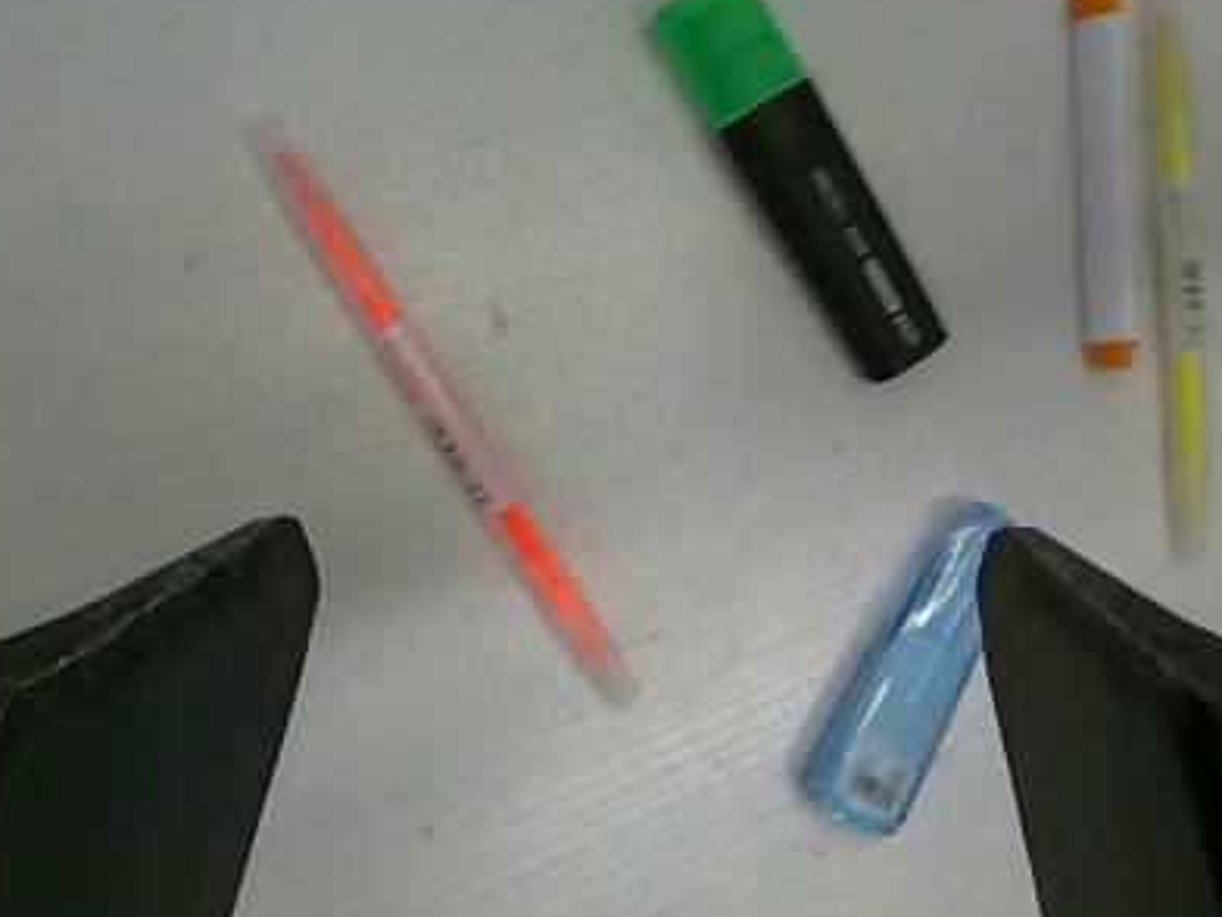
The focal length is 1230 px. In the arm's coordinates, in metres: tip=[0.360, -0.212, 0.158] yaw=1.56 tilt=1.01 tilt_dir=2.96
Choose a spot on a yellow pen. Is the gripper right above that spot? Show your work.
Yellow pen: at (1183, 254)
Going straight down, the gripper lands at: (504, 544)
Gap right in the image: about 0.176 m
Gap up in the image: about 0.077 m
Image right, in the arm's axes = (cos(yaw), sin(yaw)) = (cos(1.56), sin(1.56)) = (0.011, 1.000)
Image up, in the arm's axes = (-sin(yaw), cos(yaw)) = (-1.000, 0.011)
Move = gap right * image right + gap up * image up = 0.176 * (0.011, 1.000) + 0.077 * (-1.000, 0.011) = (-0.075, 0.177) m
New position = tip + move = (0.360, -0.212) + (-0.075, 0.177) = (0.285, -0.035) m
Length of the move = sqrt((-0.075)^2 + 0.177^2) = 0.192 m
Lined up (within 0.02 m)? 0.192 >= 0.02, so no
